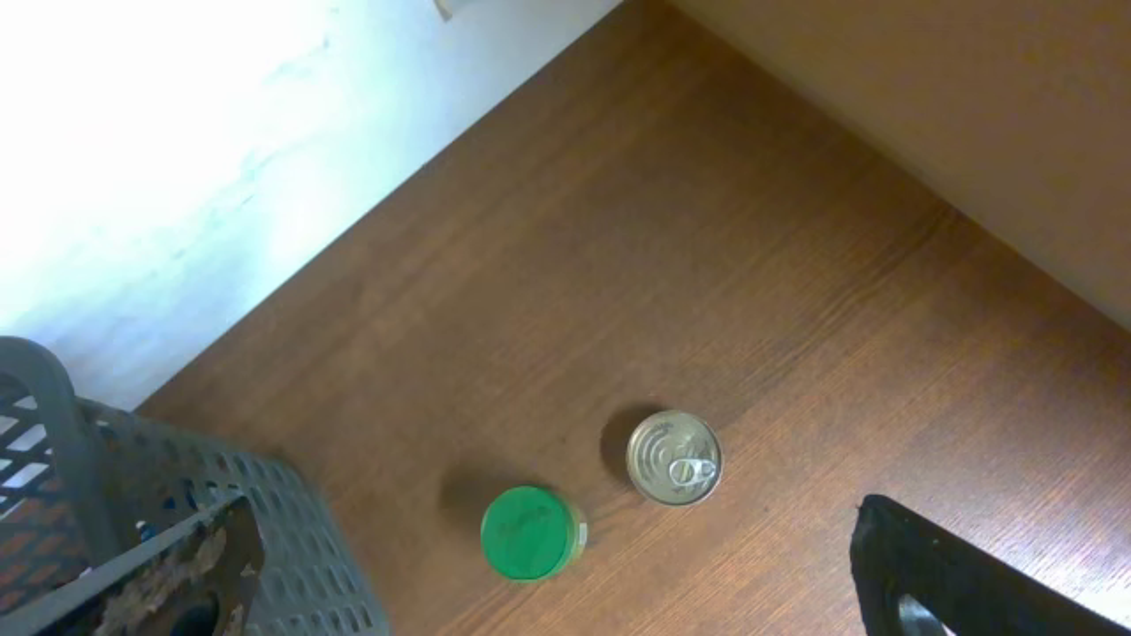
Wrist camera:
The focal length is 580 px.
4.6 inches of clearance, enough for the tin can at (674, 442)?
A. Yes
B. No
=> A
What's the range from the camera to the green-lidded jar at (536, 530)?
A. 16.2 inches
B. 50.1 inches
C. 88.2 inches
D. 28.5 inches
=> A
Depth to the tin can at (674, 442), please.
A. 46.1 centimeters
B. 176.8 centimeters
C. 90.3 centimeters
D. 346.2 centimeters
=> A
